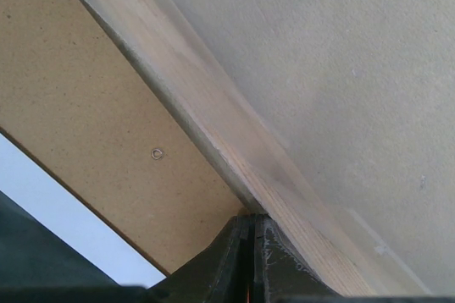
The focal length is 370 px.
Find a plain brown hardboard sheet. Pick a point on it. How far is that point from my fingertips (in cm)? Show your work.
Where the fingertips would meet: pixel (252, 223), depth ≈ 14.8 cm
Plain brown hardboard sheet: pixel (8, 37), depth ≈ 12.7 cm
Forward = object depth - fingertip depth = 12.7 - 14.8 = -2.1 cm
Right of the fingertips ≈ -8.5 cm
Down from the fingertips ≈ -6.9 cm
Straight-line distance = √(forward² + right² + down²) = √((-2.1)² + (-8.5)² + (-6.9)²) = 11.1 cm
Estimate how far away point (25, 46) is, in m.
0.128
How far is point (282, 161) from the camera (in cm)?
15.3
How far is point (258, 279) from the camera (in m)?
0.084
